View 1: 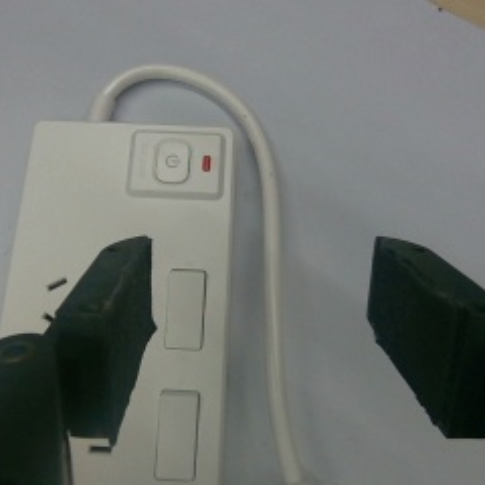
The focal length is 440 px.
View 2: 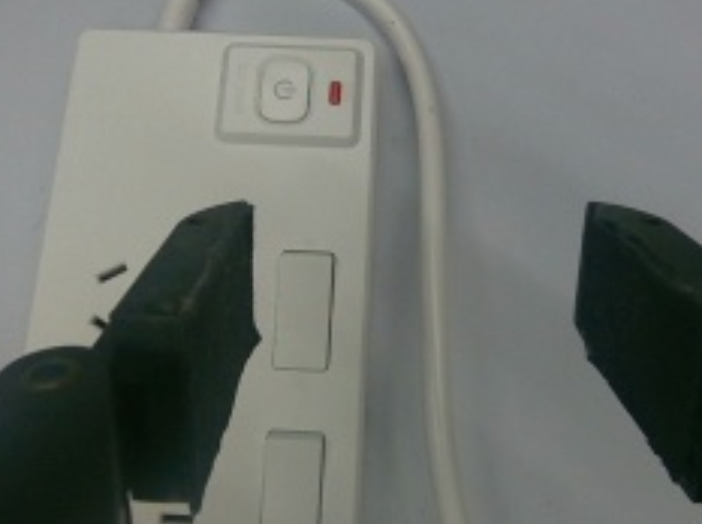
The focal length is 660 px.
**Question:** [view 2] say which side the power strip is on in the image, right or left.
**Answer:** left

